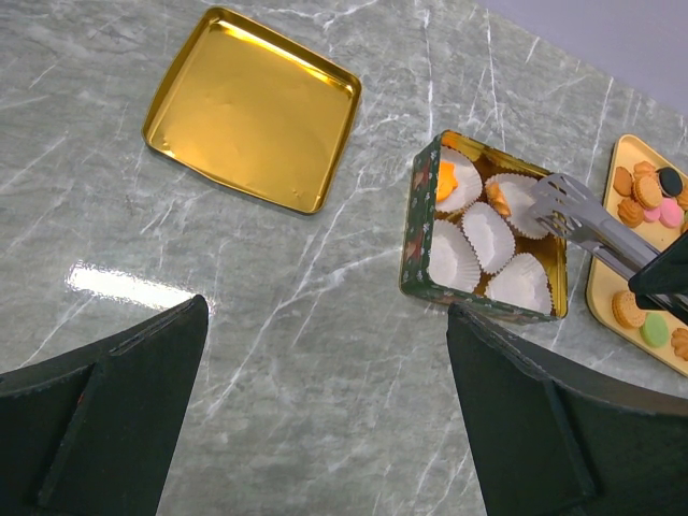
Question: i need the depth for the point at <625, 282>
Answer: 21.5 inches.

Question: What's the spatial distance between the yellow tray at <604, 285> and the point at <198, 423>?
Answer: 19.8 inches.

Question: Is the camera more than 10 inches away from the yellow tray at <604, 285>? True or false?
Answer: True.

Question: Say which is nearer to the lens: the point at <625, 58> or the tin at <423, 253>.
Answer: The tin at <423, 253>.

